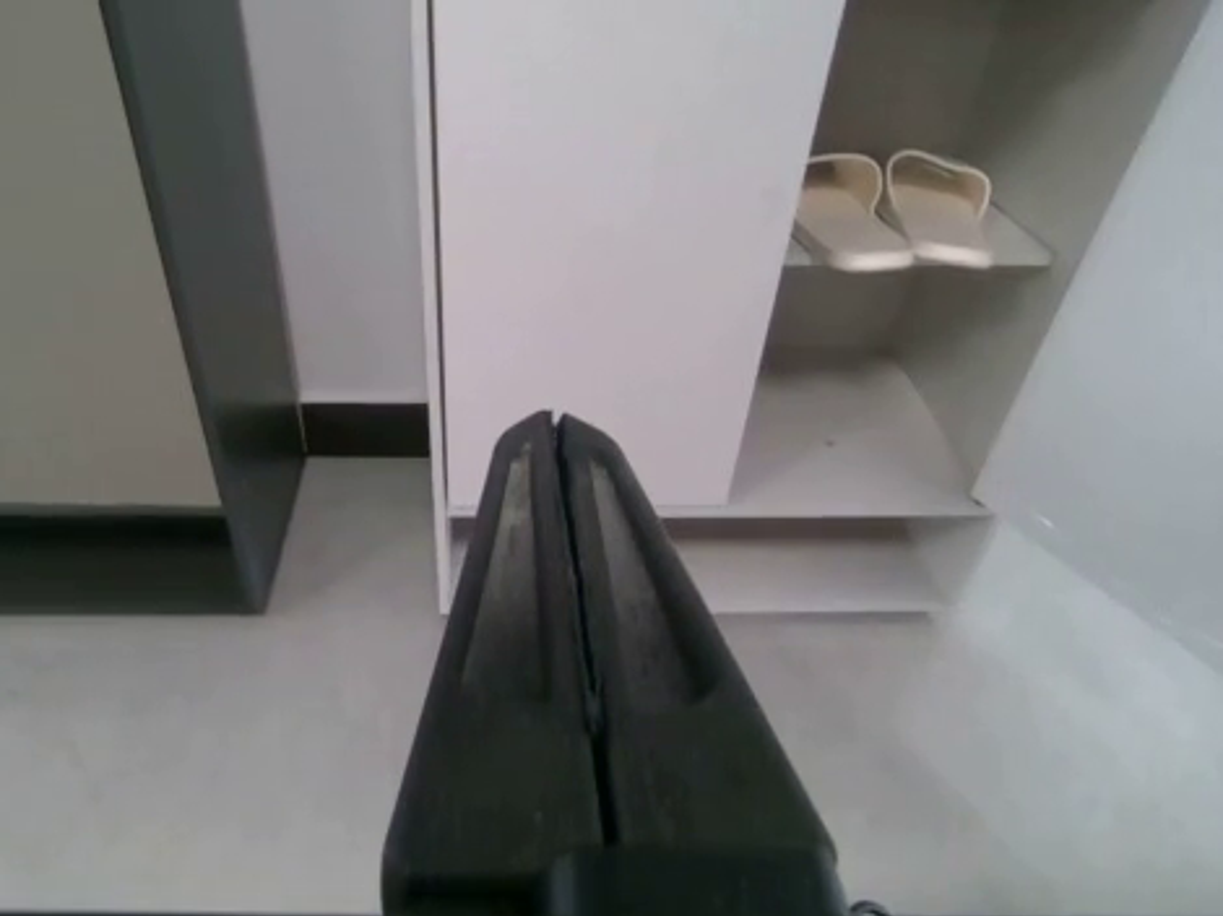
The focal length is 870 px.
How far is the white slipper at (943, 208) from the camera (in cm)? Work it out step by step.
Real span ≈ 7.5 cm
Endpoints: (886, 202), (981, 213)
Span in the image = sqrt((981 - 886)^2 + (213 - 202)^2) = 96 px
Distance from the camera = focal length * real span / span in the image = 870 * 7.5 / 96 = 68.0 cm
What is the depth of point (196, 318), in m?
0.64
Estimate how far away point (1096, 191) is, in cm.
61.7
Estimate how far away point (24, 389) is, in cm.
67.5
